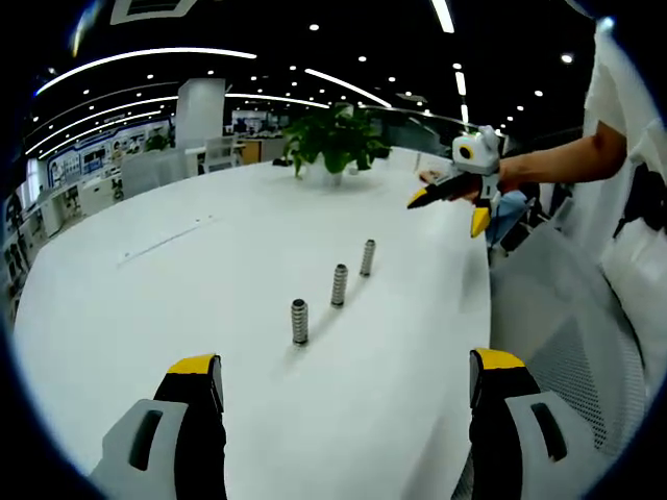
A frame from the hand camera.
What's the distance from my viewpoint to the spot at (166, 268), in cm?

The spot at (166, 268) lies at roughly 28.8 centimetres from the camera.

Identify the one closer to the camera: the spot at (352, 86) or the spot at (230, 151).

The spot at (352, 86) and the spot at (230, 151) differ in depth, and the closer of them is the spot at (230, 151).

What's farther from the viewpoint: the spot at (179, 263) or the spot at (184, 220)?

Ranking the spot at (179, 263) and the spot at (184, 220) by depth, the farther comes out as the spot at (184, 220).

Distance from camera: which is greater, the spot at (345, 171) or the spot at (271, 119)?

Of the spot at (345, 171) and the spot at (271, 119), the more distant from the viewpoint is the spot at (271, 119).

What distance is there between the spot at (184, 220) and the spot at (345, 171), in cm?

The distance of the spot at (184, 220) from the spot at (345, 171) is about 82.8 centimetres.

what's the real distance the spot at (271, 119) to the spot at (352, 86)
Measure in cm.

The vector from the spot at (271, 119) to the spot at (352, 86) has a length of 245.4 centimetres.

